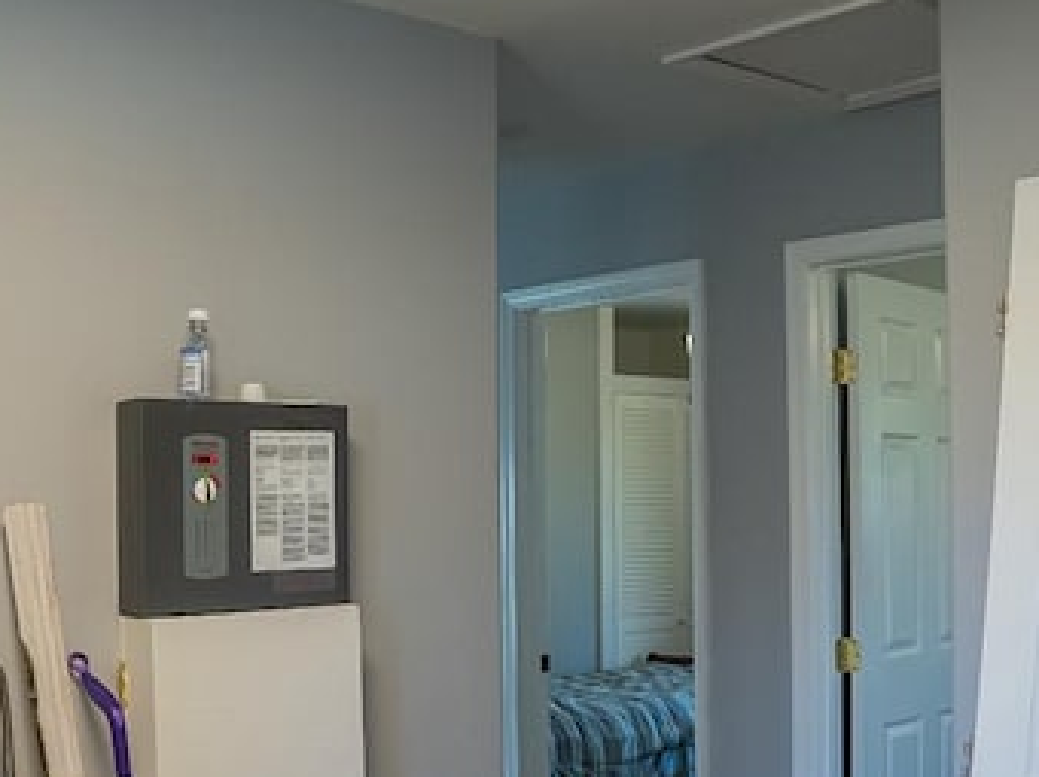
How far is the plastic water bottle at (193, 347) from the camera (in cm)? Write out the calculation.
Edge pixels: (195, 307), (195, 399)
Physical size ≈ 17.3 cm
Apparent size = 399 - 307 = 92 px
Focal length ≈ 1520 px
Distance = focal length × physical size / apparent size = 1520 × 17.3 / 92 = 285.8 cm
